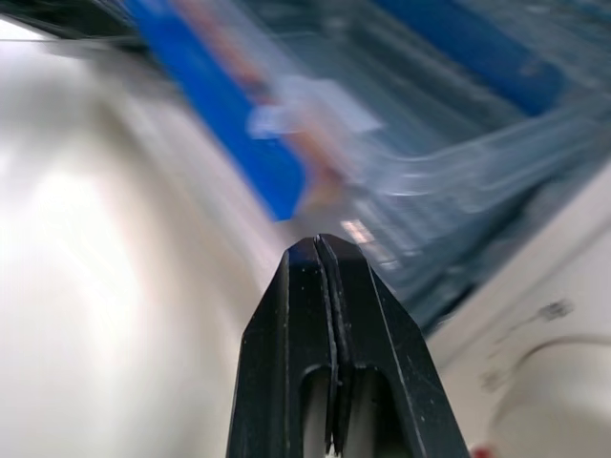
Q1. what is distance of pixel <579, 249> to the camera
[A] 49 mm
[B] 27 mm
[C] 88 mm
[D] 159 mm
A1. [C]

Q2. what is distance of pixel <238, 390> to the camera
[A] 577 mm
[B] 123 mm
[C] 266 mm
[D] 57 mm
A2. [D]

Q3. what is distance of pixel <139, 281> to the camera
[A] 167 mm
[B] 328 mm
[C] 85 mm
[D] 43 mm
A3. [A]

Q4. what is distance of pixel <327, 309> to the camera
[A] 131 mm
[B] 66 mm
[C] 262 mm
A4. [B]

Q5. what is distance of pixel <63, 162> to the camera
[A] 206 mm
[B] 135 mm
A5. [A]

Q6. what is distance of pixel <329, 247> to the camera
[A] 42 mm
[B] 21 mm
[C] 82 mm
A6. [C]

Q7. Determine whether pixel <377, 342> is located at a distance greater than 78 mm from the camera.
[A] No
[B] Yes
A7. [A]

